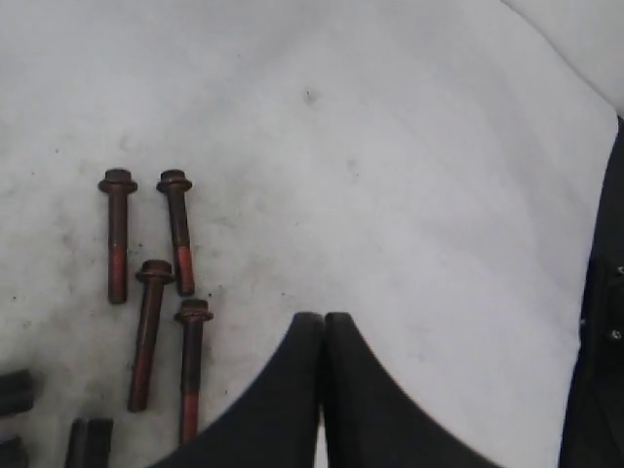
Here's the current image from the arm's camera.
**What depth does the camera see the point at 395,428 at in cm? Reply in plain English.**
I'd estimate 7.0 cm.

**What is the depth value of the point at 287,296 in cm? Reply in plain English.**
29.4 cm or so.

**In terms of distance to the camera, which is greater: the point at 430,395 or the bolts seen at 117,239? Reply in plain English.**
The point at 430,395 is more distant.

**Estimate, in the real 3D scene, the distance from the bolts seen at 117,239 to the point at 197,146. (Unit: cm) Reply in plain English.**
Estimated: 8.5 cm.

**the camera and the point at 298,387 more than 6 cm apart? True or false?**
true

